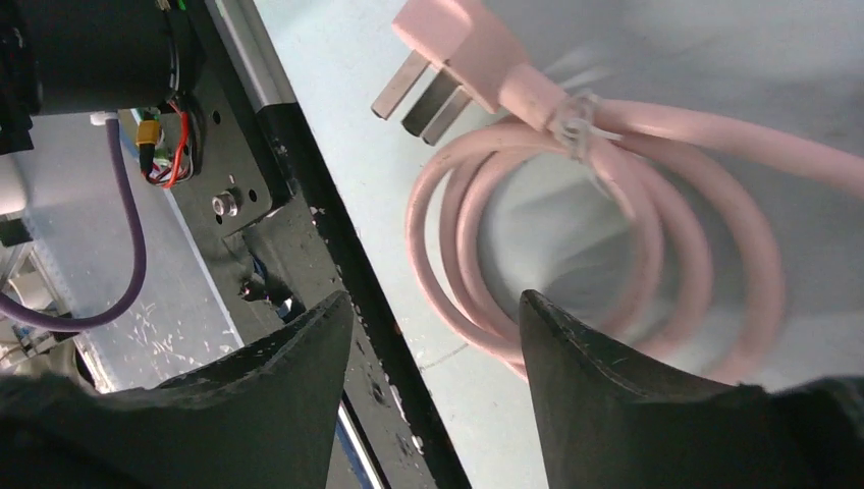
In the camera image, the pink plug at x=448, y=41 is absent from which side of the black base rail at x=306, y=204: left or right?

Left

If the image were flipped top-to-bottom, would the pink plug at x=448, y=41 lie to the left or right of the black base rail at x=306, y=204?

Right

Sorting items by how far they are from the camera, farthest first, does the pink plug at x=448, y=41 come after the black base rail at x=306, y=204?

Yes

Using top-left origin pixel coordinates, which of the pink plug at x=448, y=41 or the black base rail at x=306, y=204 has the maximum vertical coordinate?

The black base rail

